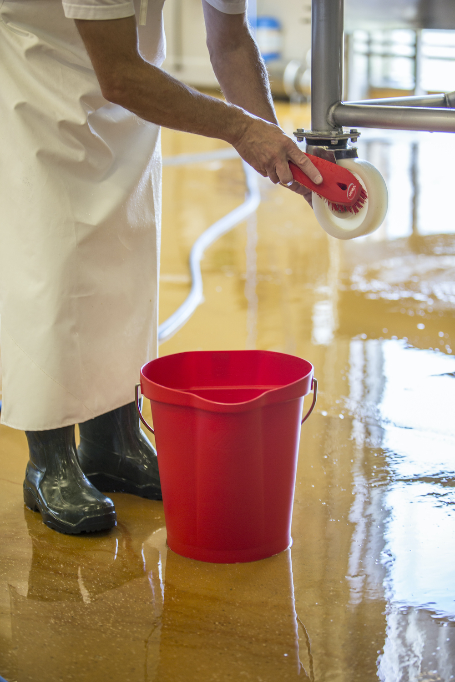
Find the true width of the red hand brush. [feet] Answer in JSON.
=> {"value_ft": 0.2}
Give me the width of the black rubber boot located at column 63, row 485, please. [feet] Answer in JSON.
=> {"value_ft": 0.4}
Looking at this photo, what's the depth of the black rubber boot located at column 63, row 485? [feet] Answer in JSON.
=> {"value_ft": 6.7}
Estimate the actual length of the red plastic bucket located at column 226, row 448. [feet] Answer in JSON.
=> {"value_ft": 1.2}
